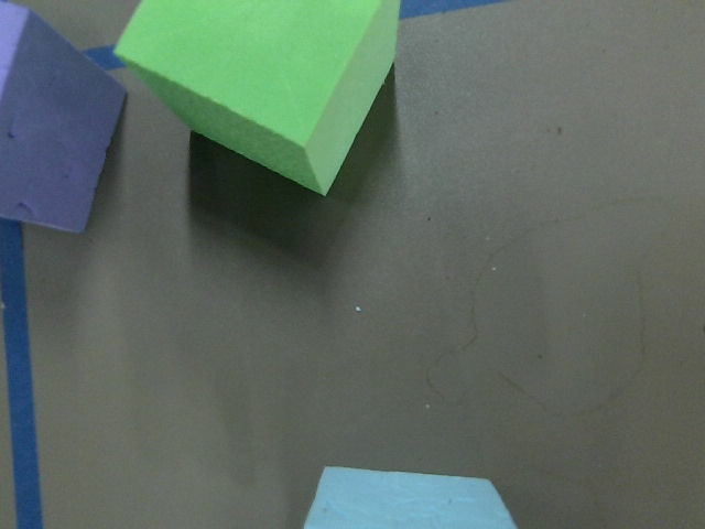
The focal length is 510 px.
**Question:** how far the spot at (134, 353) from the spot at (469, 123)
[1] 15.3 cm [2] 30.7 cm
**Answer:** 1

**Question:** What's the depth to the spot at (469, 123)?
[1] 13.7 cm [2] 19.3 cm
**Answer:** 2

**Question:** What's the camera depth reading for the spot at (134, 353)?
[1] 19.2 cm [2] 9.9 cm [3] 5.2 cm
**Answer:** 1

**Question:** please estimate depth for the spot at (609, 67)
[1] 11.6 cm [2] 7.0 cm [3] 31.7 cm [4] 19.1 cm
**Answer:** 4

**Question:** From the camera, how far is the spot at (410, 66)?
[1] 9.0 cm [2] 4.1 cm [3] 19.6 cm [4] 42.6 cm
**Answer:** 3

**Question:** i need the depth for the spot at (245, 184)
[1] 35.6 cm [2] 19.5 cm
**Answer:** 2

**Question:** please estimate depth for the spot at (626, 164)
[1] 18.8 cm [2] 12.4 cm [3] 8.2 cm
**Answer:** 1

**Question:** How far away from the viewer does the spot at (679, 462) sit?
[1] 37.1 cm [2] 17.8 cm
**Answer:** 2

